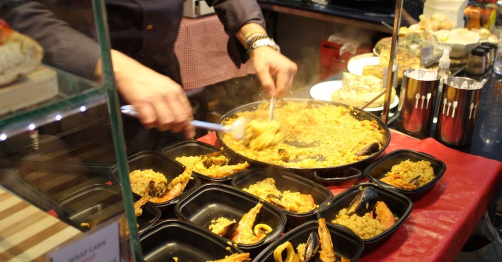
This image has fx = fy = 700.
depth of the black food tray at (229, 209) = 128.8 centimeters
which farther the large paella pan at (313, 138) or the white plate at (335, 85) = the white plate
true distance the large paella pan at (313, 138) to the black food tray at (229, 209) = 31.9 centimeters
